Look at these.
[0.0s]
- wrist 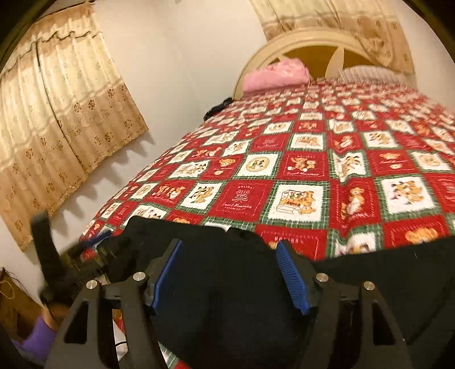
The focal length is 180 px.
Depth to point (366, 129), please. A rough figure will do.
30 cm
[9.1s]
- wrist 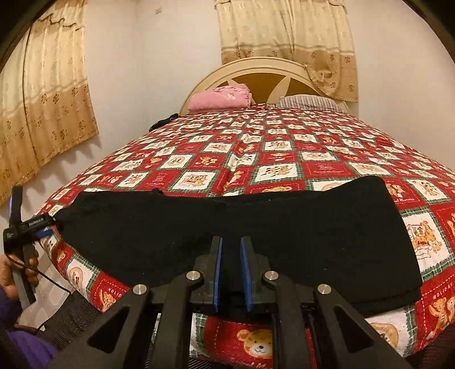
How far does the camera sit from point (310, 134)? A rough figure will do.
55 cm
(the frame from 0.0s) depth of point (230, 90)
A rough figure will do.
183 cm
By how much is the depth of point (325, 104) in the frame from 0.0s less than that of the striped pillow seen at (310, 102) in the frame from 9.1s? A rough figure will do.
76 cm
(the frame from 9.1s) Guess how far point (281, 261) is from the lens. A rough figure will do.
13 cm
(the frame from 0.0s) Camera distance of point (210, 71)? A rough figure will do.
176 cm
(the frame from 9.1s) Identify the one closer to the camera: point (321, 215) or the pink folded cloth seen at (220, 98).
point (321, 215)
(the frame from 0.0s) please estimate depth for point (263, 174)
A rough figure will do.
31 cm
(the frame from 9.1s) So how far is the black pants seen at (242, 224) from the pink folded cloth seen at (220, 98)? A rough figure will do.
156 cm
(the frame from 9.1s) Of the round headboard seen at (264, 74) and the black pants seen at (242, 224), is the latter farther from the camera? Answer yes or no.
no
